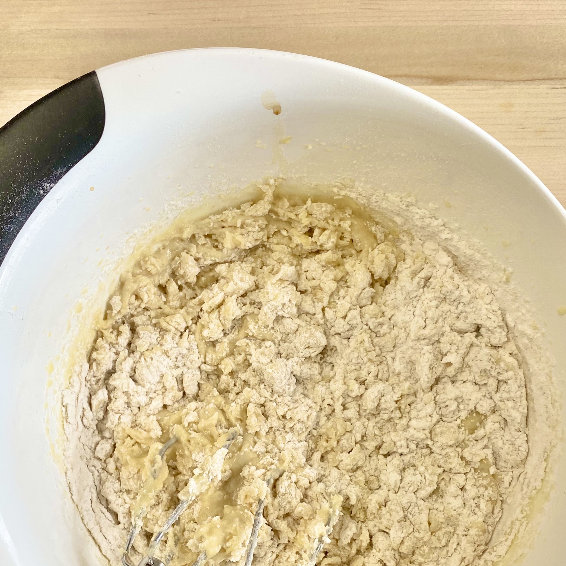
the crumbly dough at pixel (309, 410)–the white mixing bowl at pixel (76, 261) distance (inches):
4.8
